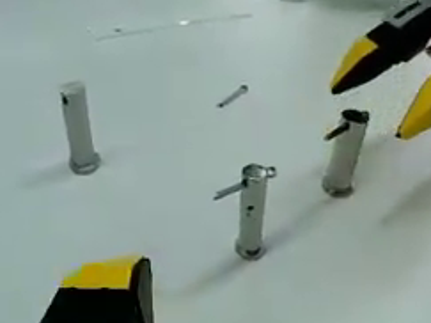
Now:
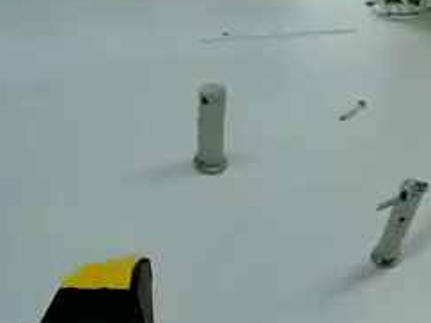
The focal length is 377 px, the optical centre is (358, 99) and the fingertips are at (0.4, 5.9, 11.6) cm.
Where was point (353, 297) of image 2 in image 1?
[217, 292]
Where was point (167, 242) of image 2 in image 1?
[40, 246]
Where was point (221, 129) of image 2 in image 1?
[88, 128]
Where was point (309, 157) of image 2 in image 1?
[180, 148]
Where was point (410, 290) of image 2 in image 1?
[279, 281]
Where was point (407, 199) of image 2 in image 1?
[249, 186]
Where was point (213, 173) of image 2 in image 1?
[86, 173]
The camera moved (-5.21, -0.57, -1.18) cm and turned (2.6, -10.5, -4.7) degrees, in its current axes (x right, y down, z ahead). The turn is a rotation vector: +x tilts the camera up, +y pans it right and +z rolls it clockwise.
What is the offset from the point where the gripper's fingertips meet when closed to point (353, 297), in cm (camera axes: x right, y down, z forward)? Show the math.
Same point in image 1: (217, 292)
Lens distortion: too large to triangulate
Depth: about 19.7 cm
Right of the camera: about -0.3 cm
Down from the camera: about 11.4 cm
Offset = (right, down, depth) - fingertips = (-0.3, 11.4, 19.7) - (0.4, 5.9, 11.6) = (-0.7, 5.5, 8.1) cm
Between the fingers? no
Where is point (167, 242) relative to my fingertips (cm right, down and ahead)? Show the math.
Same point in image 1: (40, 246)
Lens distortion: too large to triangulate
Depth: about 19.6 cm
Right of the camera: about -11.6 cm
Down from the camera: about 8.7 cm
Offset = (right, down, depth) - fingertips = (-11.6, 8.7, 19.6) - (0.4, 5.9, 11.6) = (-12.0, 2.8, 8.0) cm
Between the fingers? no
